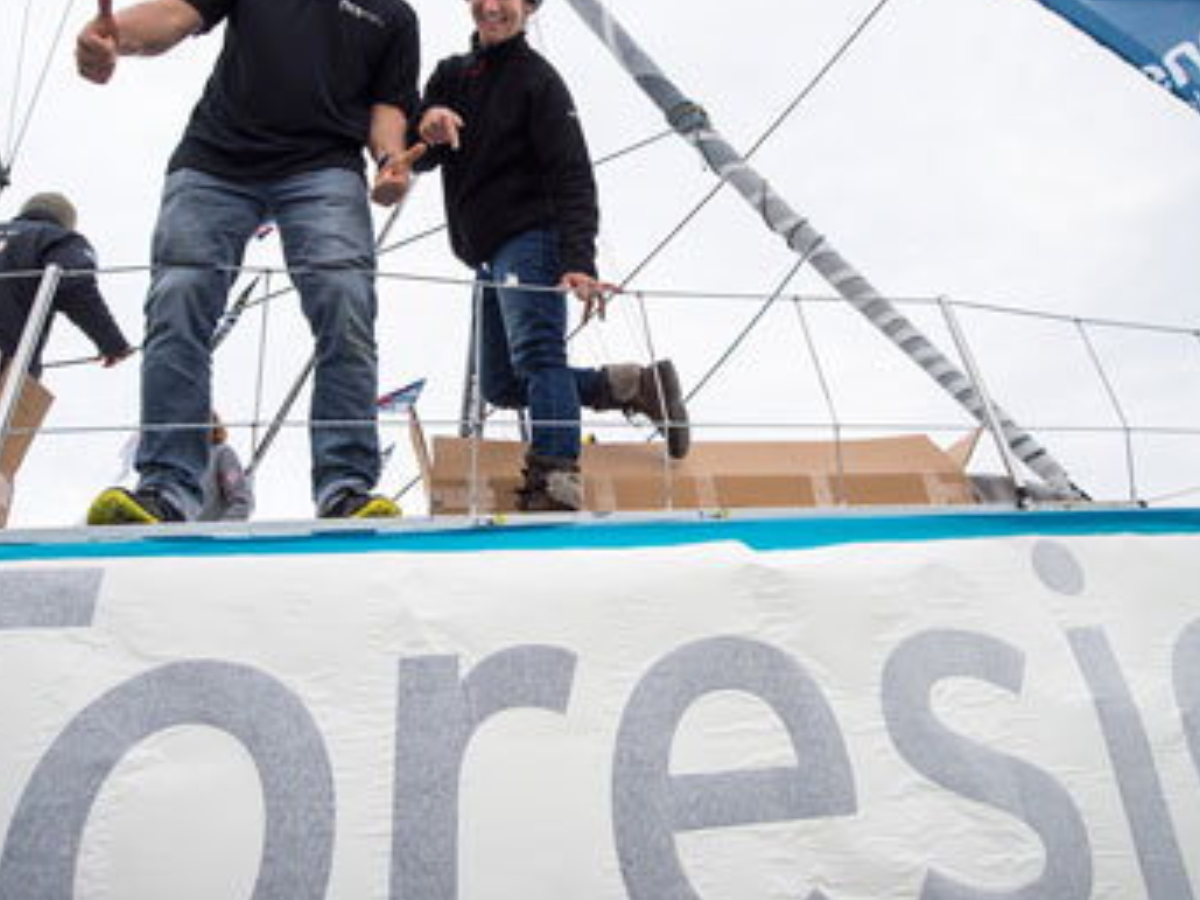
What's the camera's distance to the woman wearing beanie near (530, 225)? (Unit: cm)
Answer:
269.3
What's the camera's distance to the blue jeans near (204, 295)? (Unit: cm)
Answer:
216.5
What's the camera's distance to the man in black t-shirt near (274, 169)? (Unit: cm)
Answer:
234.4
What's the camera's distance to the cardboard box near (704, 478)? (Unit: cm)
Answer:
268.0
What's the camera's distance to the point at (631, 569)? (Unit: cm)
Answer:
169.3
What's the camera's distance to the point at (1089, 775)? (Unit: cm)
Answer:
161.9
